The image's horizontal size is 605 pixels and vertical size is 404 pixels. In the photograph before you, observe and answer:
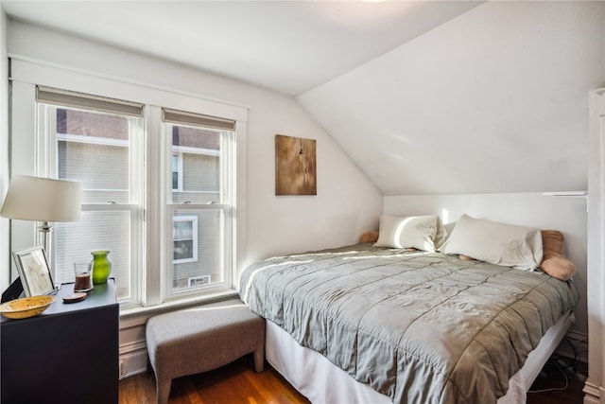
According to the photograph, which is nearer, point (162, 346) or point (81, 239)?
point (162, 346)

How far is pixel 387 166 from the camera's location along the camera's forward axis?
128 inches

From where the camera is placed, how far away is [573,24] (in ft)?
4.90

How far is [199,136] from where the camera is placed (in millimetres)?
2445

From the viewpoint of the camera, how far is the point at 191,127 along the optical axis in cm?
236

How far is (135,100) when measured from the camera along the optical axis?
2.07 meters

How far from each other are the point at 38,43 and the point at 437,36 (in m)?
2.55

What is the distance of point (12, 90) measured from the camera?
1702mm

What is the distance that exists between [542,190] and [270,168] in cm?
243

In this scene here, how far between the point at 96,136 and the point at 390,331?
7.48 feet

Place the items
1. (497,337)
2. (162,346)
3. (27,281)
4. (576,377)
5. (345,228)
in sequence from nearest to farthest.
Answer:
(497,337) < (27,281) < (162,346) < (576,377) < (345,228)

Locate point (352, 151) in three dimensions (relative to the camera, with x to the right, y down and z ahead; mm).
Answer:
(585, -591, 3326)

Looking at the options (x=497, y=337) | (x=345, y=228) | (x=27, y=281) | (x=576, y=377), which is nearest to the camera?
(x=497, y=337)

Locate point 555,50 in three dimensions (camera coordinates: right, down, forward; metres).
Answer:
(1.45, -0.87, 1.62)

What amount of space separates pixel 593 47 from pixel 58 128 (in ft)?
10.7

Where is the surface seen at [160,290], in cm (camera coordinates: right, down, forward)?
(-111, 69, 219)

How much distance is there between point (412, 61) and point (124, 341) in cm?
289

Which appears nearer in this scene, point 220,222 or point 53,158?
point 53,158

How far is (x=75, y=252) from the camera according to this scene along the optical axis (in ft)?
6.43

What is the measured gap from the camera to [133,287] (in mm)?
2160

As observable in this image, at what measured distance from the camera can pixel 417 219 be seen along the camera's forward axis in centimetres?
306

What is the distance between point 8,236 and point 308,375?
1935mm

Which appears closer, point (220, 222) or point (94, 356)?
point (94, 356)
